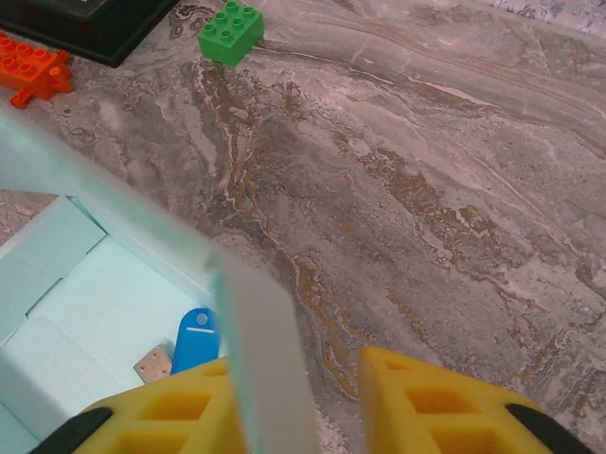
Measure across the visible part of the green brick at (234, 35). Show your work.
Physical span ≈ 3.7 cm
Edges: (213, 17), (250, 50)
Apparent span = √((250 - 213)² + (50 - 17)²) = 50 px
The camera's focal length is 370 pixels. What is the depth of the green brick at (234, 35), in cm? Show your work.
Depth = focal length × physical span / apparent span = 370 × 3.7 / 50 = 27.4 cm
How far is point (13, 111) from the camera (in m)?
0.279
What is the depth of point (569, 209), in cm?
23.8
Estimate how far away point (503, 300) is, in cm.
21.2
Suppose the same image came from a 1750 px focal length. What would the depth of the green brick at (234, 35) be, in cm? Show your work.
Depth = focal length × physical span / apparent span = 1750 × 3.7 / 50 = 129.5 cm
